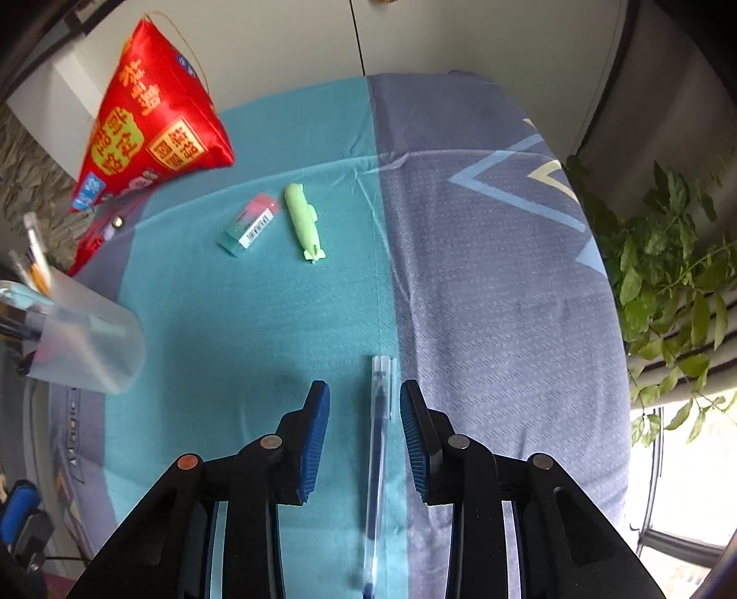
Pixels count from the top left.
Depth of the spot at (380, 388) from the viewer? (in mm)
141 mm
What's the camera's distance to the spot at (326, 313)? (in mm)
159 mm
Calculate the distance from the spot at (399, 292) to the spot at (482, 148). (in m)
0.143 m
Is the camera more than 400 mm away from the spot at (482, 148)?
nope
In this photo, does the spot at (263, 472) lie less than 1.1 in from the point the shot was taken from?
nope
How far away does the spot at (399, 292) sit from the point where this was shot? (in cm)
15.7 cm
